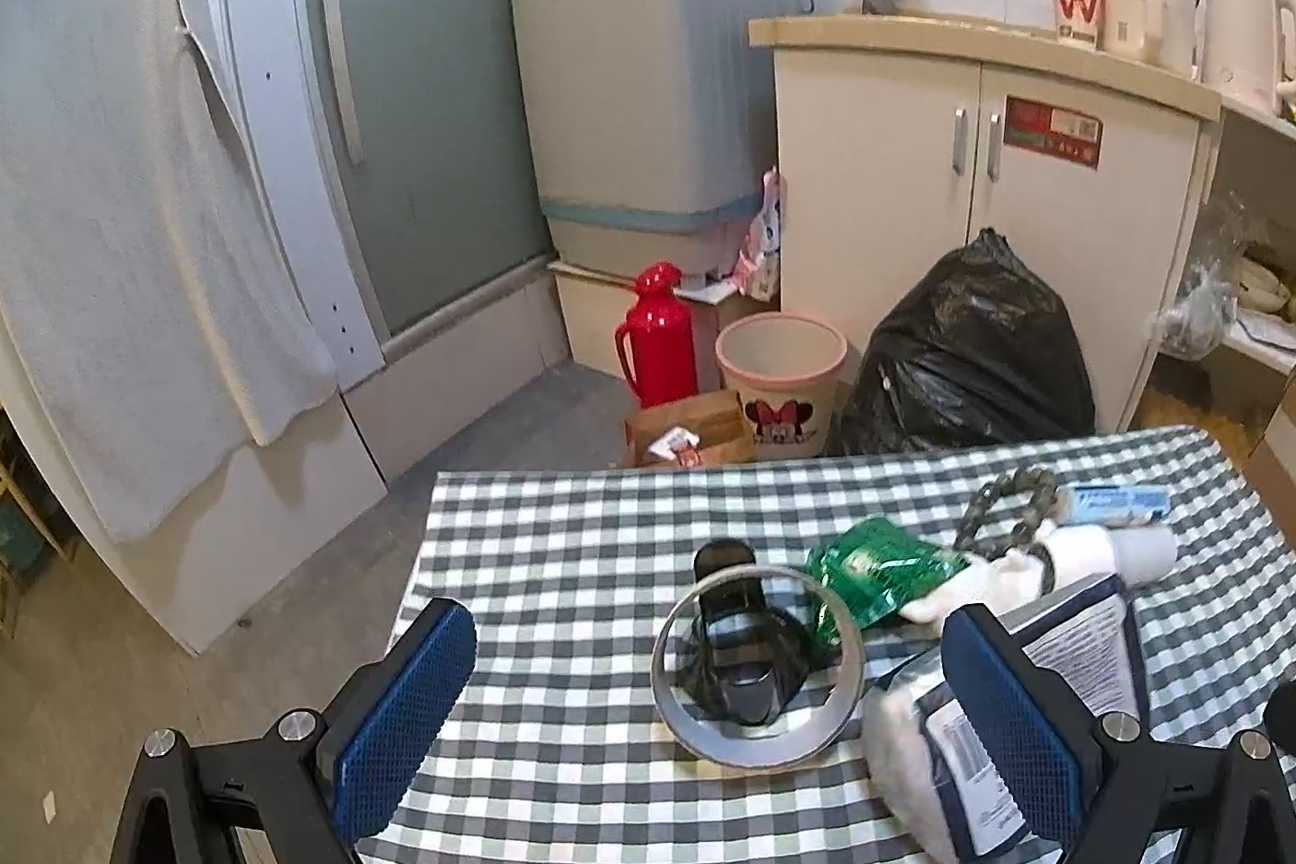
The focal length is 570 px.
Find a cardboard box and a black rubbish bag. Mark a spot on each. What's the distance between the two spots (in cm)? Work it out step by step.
Cardboard box: pixel (726, 442), depth ~ 78.8 cm
Black rubbish bag: pixel (977, 359), depth ~ 74.8 cm
Offset in the image plane ~ 38.1 cm
Depth offset = 78.8 - 74.8 = 4.0 cm
Straight-line distance = sqrt(offset in the image plane**2 + depth offset**2) = sqrt(38.1**2 + 4.0**2) = 38.3 cm
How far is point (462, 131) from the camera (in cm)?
96.9
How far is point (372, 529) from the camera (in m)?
1.034
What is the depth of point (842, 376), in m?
1.009
